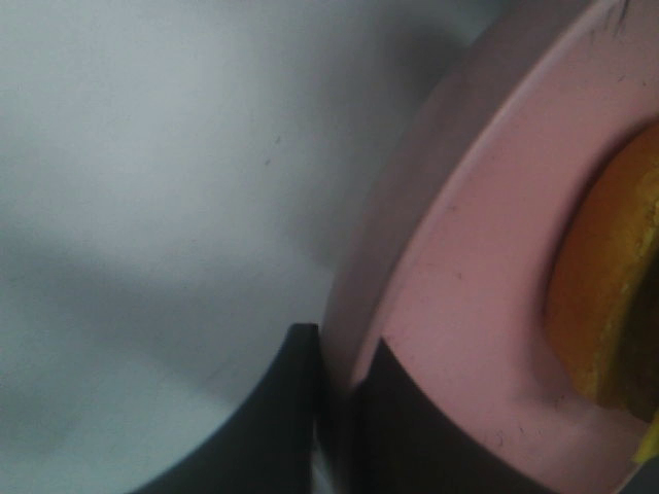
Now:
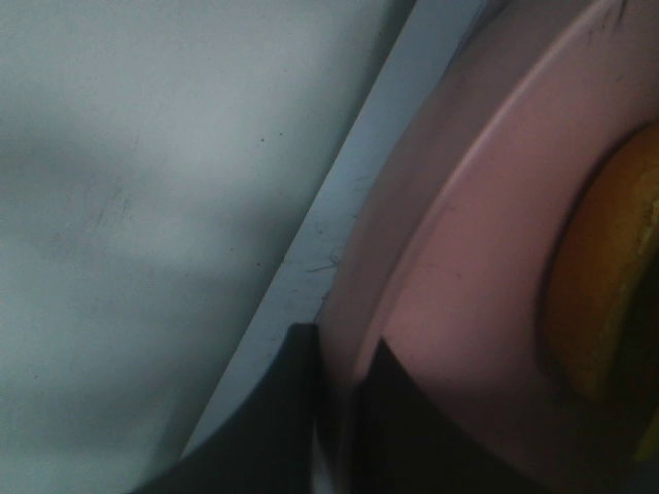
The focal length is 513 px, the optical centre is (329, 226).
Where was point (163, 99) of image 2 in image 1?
hidden
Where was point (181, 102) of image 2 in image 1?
hidden
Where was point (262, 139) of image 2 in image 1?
hidden
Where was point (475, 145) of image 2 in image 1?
moved
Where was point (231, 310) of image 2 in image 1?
hidden
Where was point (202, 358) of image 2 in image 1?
hidden
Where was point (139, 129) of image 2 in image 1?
hidden
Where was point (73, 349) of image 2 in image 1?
hidden
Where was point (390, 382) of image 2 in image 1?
on the gripper
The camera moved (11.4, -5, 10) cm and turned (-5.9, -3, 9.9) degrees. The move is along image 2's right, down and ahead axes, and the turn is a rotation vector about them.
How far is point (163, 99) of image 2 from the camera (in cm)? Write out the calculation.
Match in image 1: hidden, so can't triangulate
Depth by eye ≈ 15.0 cm
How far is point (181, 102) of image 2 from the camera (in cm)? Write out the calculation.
Match in image 1: hidden, so can't triangulate
Depth by eye ≈ 15.3 cm
